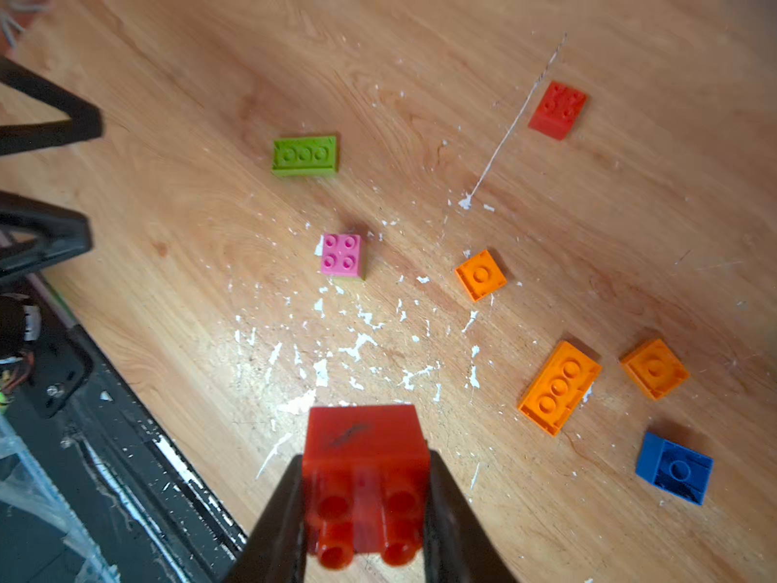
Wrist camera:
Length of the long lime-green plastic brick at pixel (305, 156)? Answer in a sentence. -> Lengthwise, the long lime-green plastic brick at pixel (305, 156) comes in at around 6.4 cm.
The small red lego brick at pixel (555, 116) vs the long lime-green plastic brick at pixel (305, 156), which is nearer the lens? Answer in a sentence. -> The small red lego brick at pixel (555, 116) and the long lime-green plastic brick at pixel (305, 156) differ in depth, and the closer of them is the small red lego brick.
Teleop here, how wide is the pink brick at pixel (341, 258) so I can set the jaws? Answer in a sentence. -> In reality, the pink brick at pixel (341, 258) is 3.3 cm wide.
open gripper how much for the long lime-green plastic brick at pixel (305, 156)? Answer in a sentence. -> The long lime-green plastic brick at pixel (305, 156) is roughly 3.8 cm across.
